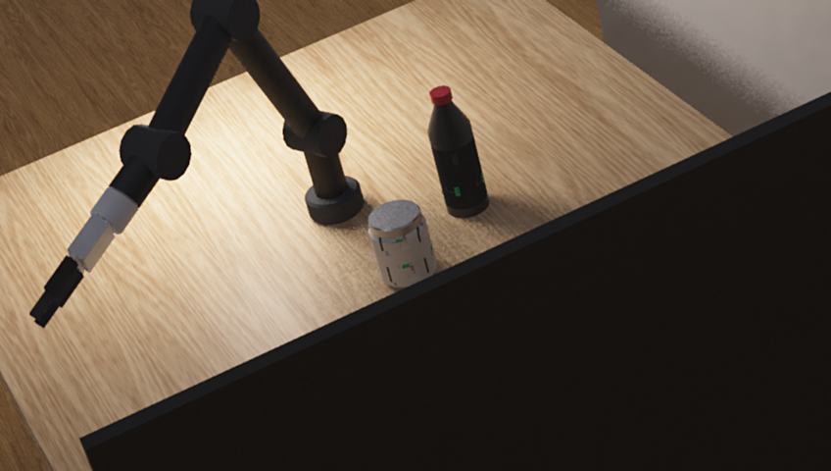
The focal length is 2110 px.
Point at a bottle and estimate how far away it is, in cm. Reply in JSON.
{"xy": [456, 157], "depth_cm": 289.8}
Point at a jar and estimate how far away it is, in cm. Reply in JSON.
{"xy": [401, 243], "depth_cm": 279.9}
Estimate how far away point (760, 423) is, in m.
2.157
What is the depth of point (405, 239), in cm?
279.8
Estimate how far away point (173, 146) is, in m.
2.657
